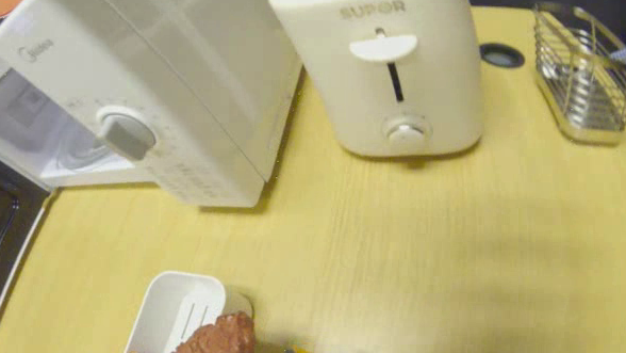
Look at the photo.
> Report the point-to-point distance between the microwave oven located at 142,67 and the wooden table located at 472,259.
25.7cm.
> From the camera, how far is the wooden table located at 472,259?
22.6cm.
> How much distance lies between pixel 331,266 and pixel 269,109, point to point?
16.3cm.
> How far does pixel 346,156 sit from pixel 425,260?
12.8cm.
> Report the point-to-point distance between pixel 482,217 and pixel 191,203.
24.7cm.
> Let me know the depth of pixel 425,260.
23.4cm.
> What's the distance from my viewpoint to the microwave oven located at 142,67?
16.6cm.
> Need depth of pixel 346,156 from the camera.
31.3cm.
